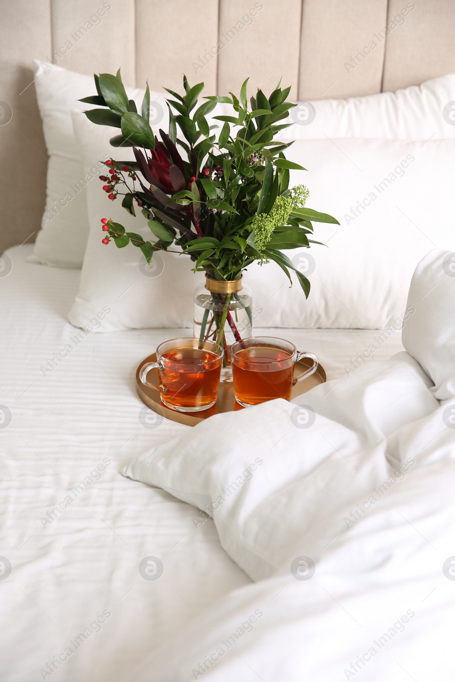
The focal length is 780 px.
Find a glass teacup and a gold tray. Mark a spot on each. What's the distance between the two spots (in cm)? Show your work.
Glass teacup: at (266, 369), depth ≈ 101.3 cm
Gold tray: at (223, 393), depth ≈ 109.1 cm
Difference across the image ≈ 6.7 cm
Depth difference = 109.1 − 101.3 = 7.8 cm
Total distance = √(difference across the image² + depth difference²) = √(6.7² + 7.8²) = 10.3 cm
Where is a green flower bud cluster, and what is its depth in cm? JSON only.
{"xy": [277, 216], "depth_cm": 98.2}
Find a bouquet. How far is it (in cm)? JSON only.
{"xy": [207, 181], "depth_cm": 99.1}
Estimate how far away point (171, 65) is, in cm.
149.9
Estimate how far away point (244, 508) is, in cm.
80.4
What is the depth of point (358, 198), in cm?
122.2
